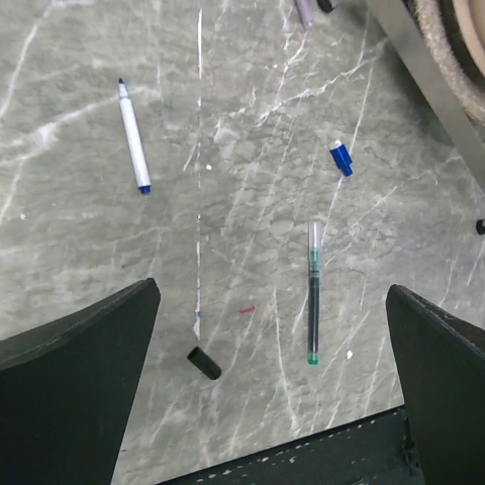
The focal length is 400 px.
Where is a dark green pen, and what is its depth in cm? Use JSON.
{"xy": [314, 226], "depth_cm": 40.3}
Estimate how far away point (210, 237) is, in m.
0.34
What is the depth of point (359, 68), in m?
0.45
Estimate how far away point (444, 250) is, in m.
0.53
